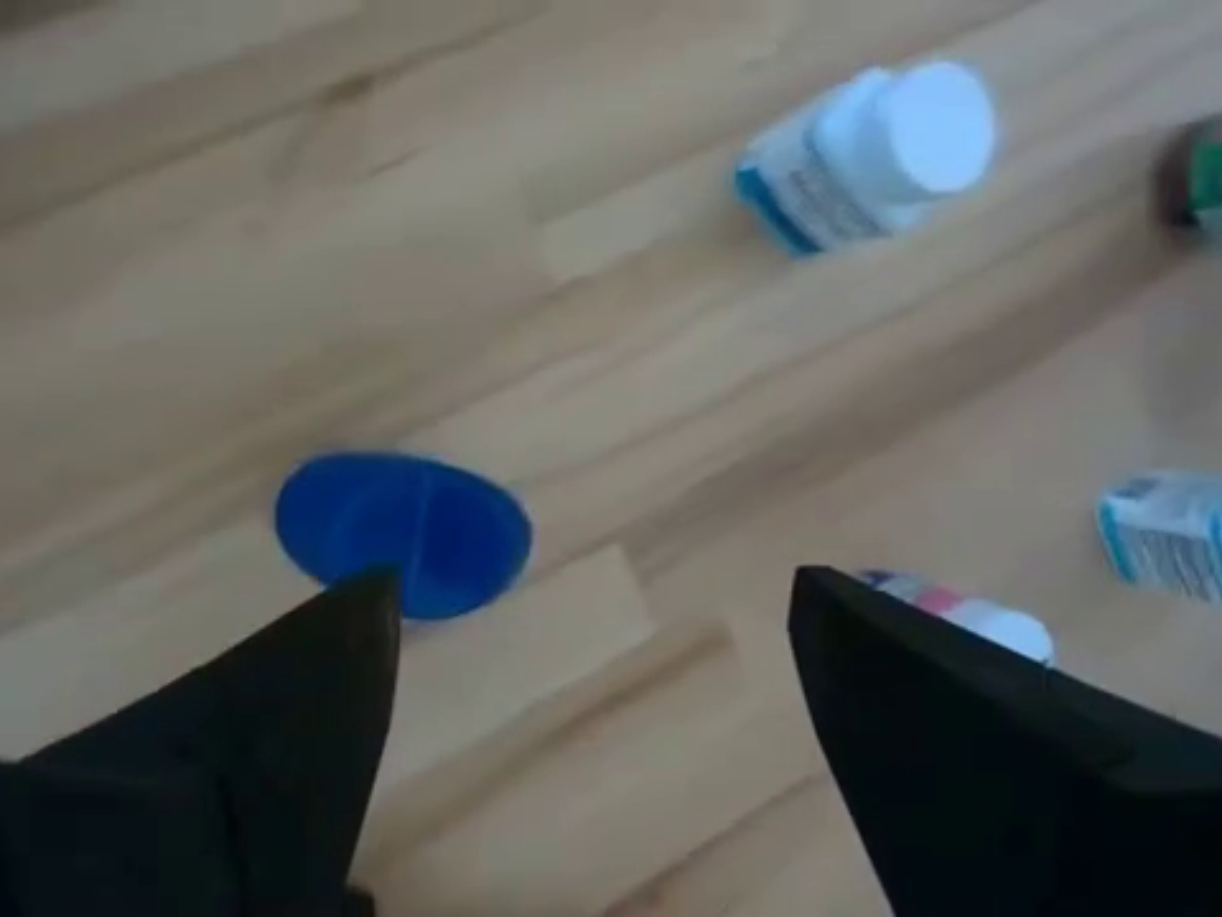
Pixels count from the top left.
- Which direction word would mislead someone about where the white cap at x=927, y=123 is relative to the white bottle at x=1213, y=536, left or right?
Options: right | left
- right
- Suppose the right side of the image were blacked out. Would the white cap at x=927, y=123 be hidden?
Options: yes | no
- yes
